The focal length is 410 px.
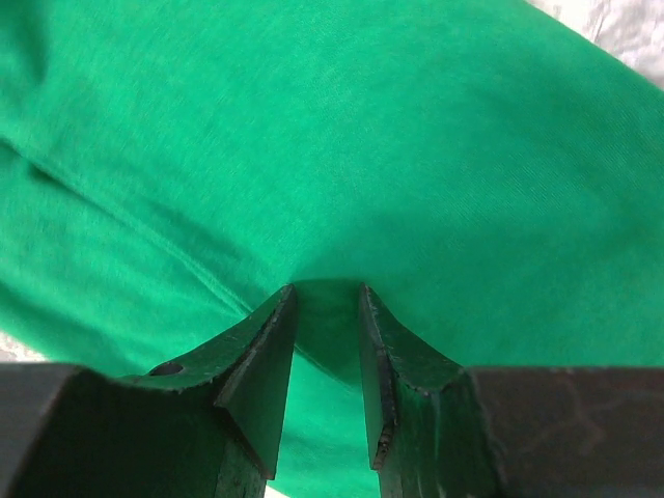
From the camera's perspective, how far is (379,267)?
14.3cm

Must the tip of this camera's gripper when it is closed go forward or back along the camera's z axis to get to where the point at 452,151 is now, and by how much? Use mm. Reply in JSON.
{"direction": "back", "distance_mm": 20}

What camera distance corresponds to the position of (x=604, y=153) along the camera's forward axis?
125mm

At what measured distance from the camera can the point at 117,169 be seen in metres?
0.148

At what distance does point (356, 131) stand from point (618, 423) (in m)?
0.115

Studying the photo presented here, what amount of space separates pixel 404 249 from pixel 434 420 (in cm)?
9.6

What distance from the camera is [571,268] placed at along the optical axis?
13.6cm

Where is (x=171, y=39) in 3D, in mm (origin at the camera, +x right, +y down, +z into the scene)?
(-55, -68, 132)

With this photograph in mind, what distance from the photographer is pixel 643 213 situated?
12.8 cm

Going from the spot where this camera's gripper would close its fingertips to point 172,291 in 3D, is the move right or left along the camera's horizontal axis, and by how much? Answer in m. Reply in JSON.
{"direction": "left", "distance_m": 0.060}

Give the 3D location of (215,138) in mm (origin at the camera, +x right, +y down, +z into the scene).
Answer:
(-43, -37, 141)

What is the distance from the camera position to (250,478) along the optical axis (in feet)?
0.288

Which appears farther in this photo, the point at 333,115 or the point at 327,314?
the point at 327,314

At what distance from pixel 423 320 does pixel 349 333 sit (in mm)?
29

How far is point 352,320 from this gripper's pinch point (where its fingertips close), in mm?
14

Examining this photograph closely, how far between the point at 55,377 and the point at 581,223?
14.3 centimetres

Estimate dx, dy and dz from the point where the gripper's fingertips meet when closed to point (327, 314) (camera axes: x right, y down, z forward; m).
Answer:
(0.000, 0.007, 0.004)

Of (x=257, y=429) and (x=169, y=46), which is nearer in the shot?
(x=257, y=429)

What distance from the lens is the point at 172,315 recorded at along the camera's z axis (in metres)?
0.162

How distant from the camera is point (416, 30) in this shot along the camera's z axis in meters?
0.120

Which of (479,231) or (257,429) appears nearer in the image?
(257,429)

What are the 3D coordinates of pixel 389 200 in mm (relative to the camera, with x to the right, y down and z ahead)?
(16, -15, 137)

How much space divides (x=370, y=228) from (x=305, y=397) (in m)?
0.076

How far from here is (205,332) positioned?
163mm

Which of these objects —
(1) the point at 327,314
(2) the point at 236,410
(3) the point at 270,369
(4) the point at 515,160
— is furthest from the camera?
(1) the point at 327,314

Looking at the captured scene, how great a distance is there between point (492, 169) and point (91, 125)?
0.139 m

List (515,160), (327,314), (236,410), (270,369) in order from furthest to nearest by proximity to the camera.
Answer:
(327,314)
(515,160)
(270,369)
(236,410)
